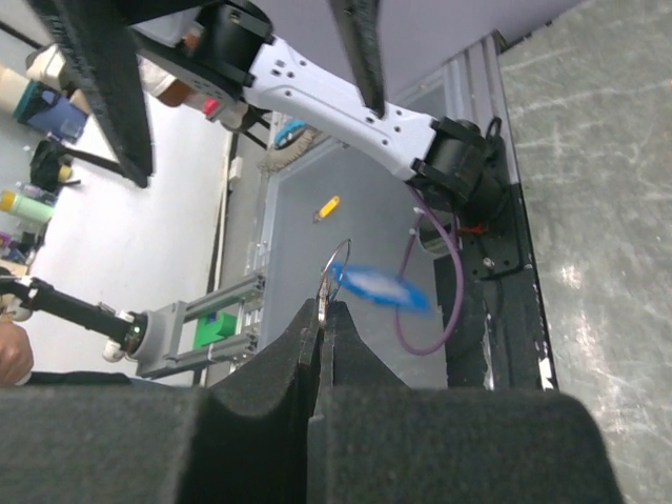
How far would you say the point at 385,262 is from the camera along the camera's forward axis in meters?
0.67

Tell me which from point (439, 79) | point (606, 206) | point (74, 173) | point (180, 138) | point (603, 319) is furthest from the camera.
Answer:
point (180, 138)

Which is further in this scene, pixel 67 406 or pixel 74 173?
pixel 74 173

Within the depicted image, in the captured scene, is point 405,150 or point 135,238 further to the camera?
point 135,238

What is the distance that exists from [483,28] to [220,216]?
242.3cm

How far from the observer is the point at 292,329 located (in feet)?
0.37

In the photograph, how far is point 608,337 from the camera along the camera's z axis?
427 mm

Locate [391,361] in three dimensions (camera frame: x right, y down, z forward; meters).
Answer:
(0.072, 0.142, 0.591)

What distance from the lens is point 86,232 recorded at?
2.31 meters

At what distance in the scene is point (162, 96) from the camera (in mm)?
1436

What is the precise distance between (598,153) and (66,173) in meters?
2.47

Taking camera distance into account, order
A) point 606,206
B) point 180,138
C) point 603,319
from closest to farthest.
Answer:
point 603,319
point 606,206
point 180,138

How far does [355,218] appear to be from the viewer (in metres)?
0.76

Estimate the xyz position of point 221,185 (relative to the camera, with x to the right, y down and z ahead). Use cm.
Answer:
(-75.2, -43.5, 300.6)

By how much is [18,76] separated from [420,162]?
2.74 metres

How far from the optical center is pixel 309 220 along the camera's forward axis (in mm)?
853

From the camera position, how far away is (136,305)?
2.37 m

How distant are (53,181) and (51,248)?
36.0cm

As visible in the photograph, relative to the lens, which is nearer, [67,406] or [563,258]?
[67,406]

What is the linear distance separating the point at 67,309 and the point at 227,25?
74.7 centimetres

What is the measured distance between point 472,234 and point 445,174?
5.10 inches

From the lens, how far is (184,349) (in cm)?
100.5

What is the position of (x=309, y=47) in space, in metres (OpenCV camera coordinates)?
(-0.042, -0.325, 0.723)
